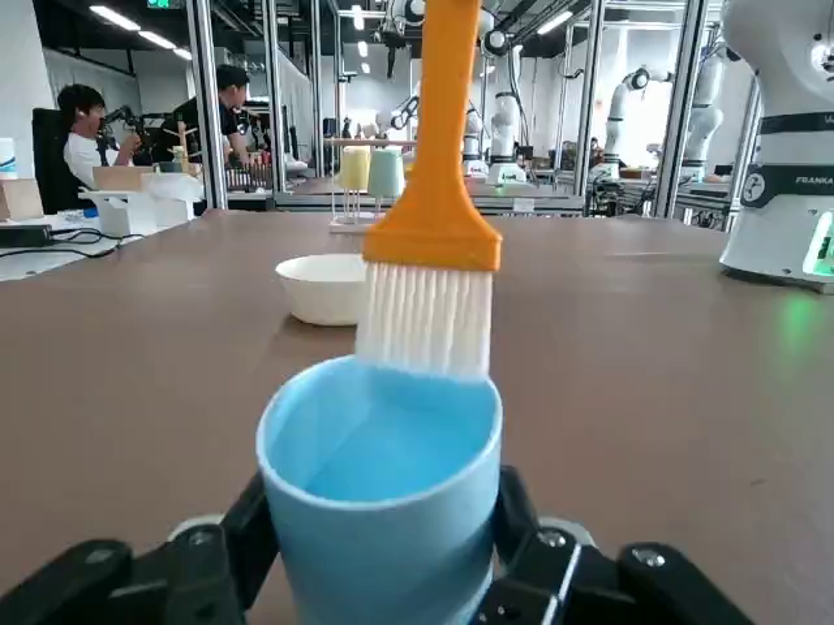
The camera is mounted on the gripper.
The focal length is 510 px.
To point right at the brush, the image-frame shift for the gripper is up.
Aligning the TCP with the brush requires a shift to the right.
